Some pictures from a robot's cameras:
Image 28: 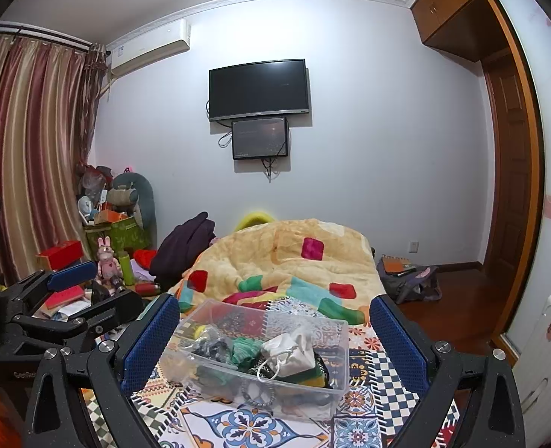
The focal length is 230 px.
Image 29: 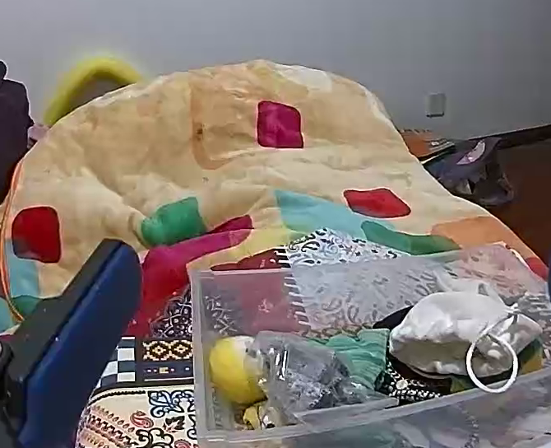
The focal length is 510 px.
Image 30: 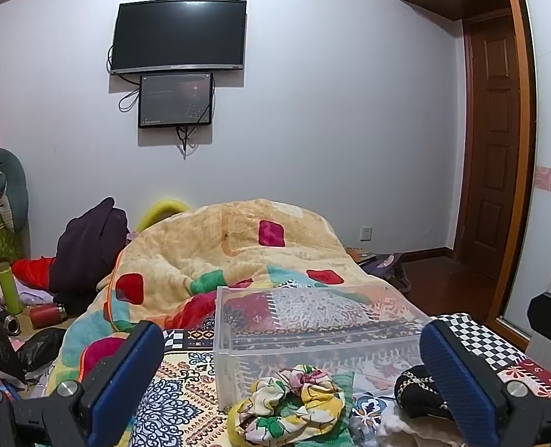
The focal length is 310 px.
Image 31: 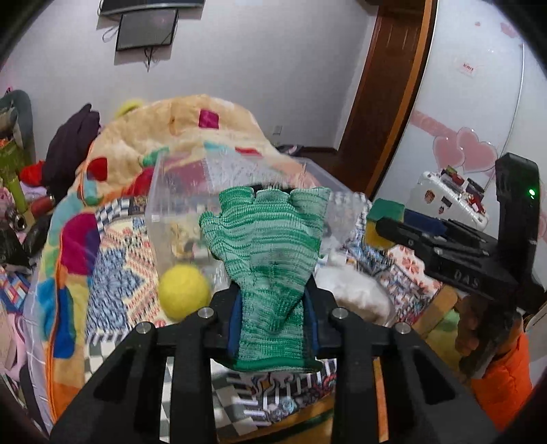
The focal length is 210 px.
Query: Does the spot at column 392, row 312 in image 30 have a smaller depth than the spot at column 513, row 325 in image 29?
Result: no
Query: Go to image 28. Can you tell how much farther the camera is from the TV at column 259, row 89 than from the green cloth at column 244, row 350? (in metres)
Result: approx. 1.12 m
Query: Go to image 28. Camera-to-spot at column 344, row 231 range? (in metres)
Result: approx. 0.96 m
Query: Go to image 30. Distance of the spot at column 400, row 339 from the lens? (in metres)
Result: approx. 0.28 m
